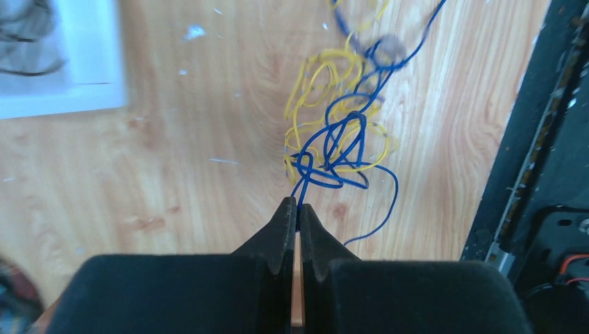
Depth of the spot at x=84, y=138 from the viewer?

233 mm

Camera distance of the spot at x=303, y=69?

207 mm

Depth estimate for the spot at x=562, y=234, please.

251 mm

